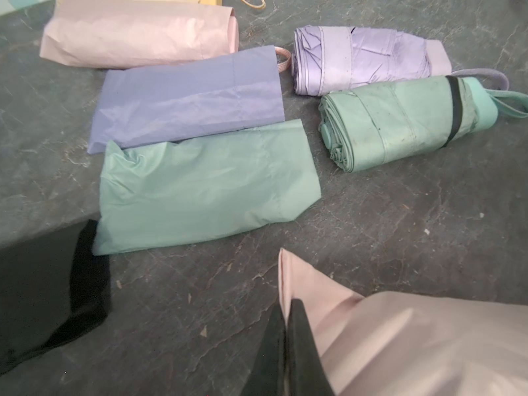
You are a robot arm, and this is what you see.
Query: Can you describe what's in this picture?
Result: Rolled-up umbrellas and flat fabric sleeves in pastel colours lie on a dark, marked surface, with pale pink fabric and a dark gripper at the bottom edge.
Query: Can you estimate how far the lilac umbrella located at (363, 58) is from the flat lilac sleeve located at (187, 99) in mm? Format: JSON
Result: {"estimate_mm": 164}
Query: How long is the flat lilac sleeve located at (187, 99) please in mm? Format: JSON
Result: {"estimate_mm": 162}
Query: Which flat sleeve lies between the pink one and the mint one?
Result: The flat lilac sleeve lies between them.
Query: How wide does the flat lilac sleeve located at (187, 99) measure in mm? Format: JSON
Result: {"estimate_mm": 67}
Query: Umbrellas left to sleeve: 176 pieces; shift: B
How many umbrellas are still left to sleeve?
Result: There are 176 pieces left to sleeve.
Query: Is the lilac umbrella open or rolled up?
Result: It is rolled up.
